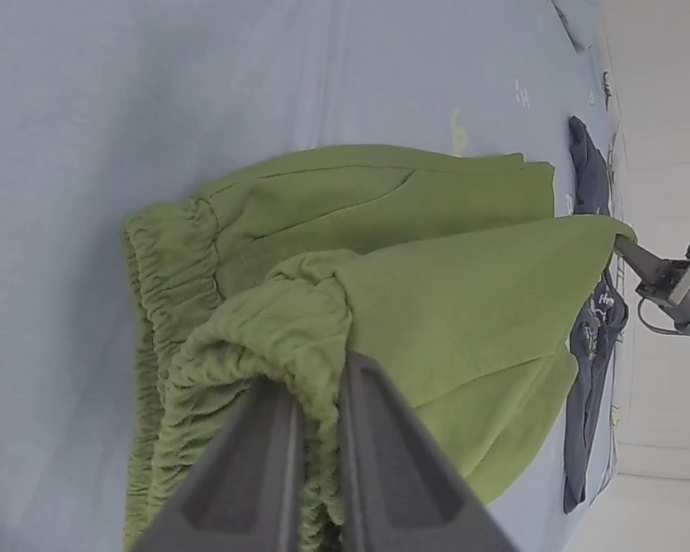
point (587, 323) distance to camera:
0.593 meters.
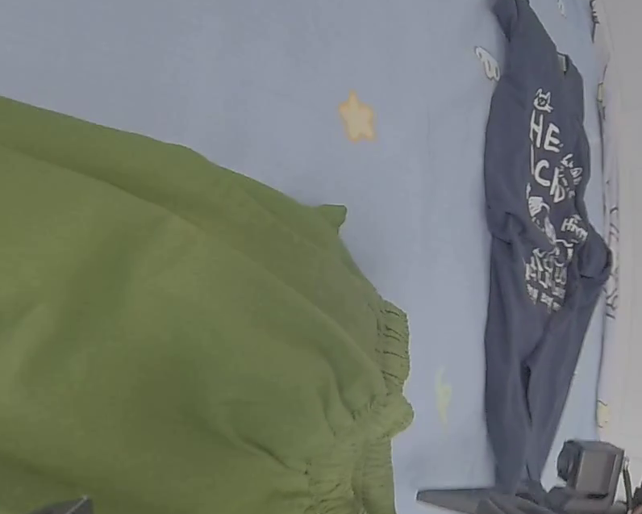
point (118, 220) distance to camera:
0.153 meters.
